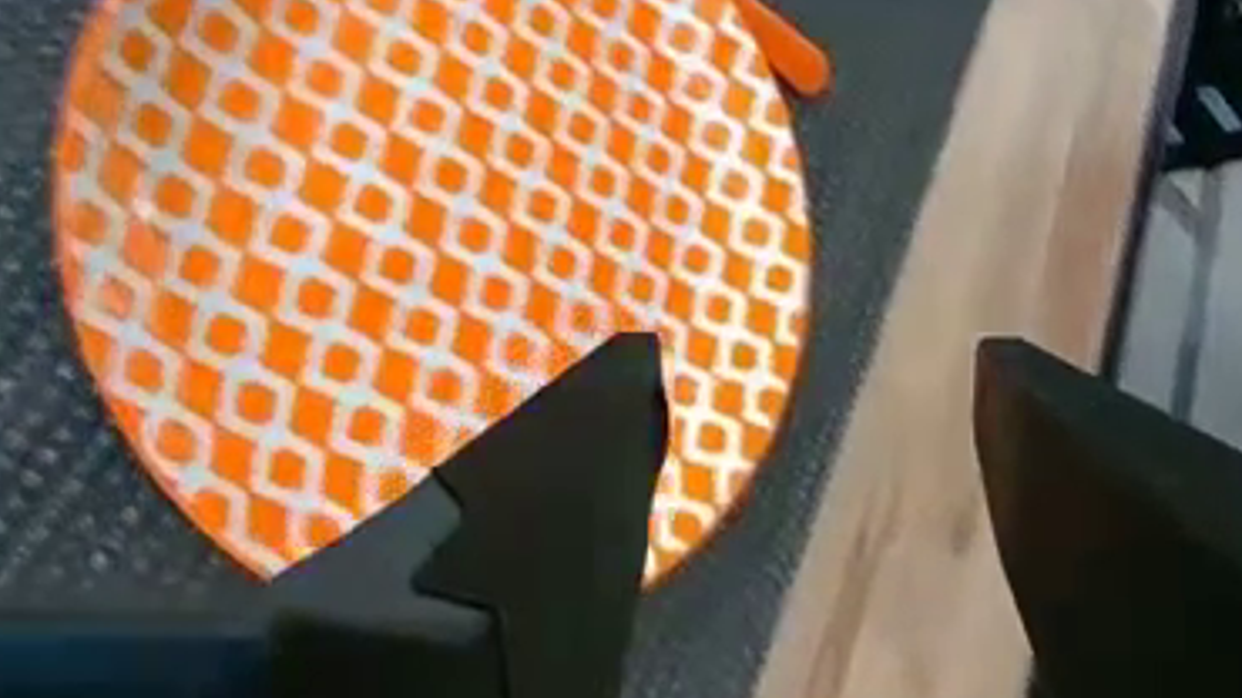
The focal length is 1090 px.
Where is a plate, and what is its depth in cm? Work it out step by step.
Pixel: (427, 152)
Endpoints: (54, 190), (803, 197)
Apparent size = sqrt((803 - 54)^2 + (197 - 190)^2) = 749 px
Actual size ≈ 20.6 cm
Depth = focal length * actual size / apparent size = 1090 * 20.6 / 749 = 30.0 cm
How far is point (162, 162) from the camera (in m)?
0.25
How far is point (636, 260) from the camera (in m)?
0.32
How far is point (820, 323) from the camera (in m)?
0.38
